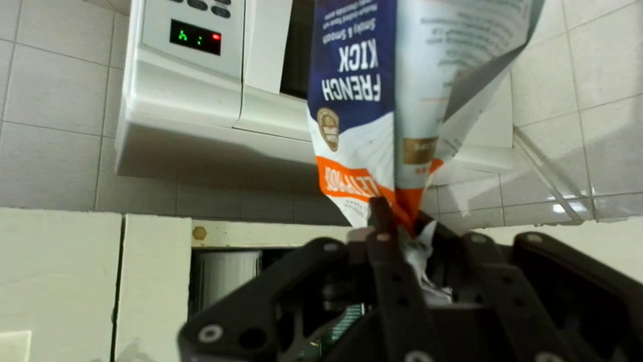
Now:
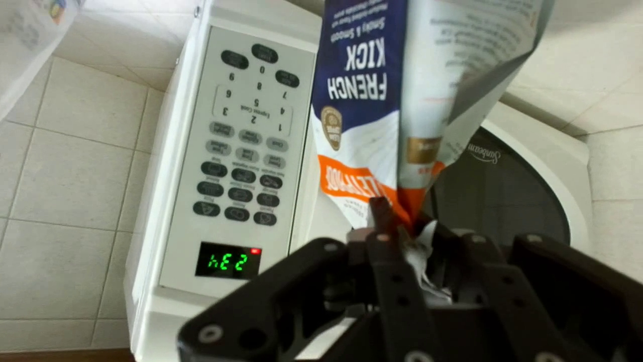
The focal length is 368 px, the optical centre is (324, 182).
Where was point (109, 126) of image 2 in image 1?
[83, 44]
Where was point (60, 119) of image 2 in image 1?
[37, 37]
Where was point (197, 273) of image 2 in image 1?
[171, 42]
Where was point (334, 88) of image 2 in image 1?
moved
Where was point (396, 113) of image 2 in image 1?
moved
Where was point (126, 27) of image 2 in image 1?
out of view
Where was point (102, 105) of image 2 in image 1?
[74, 25]
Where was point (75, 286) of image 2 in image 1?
[70, 182]
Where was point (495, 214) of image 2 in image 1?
hidden
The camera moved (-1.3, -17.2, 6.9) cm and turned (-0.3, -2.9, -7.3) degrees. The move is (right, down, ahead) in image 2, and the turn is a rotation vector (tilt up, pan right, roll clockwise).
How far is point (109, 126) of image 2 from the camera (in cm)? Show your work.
Match in image 1: (83, 44)
Lens distortion: small
With the camera's turn undone = (83, 44) rotated by (0.3, 2.9, 7.3) degrees = (127, 18)
Disparity in y = 18 − 126 = -108 px
Pixels from centre = 18 − 182 = -164 px
Depth = (focal length × move down − pixels from centre × move ahead) / disparity = (368 × (-17.2) − (-164) × 6.9) / (-108) = (-6329.6 − (-1131.6)) / (-108) = -5198 / (-108) = 48.1 cm
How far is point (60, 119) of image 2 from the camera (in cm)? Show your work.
Match in image 1: (37, 37)
Lens distortion: small
With the camera's turn undone = (37, 37) rotated by (0.3, 2.9, 7.3) degrees = (85, 7)
Disparity in y = 7 − 119 = -112 px
Pixels from centre = 7 − 182 = -175 px
Depth = (focal length × move down − pixels from centre × move ahead) / disparity = (368 × (-17.2) − (-175) × 6.9) / (-112) = (-6329.6 − (-1207.5)) / (-112) = -5122.1 / (-112) = 45.7 cm
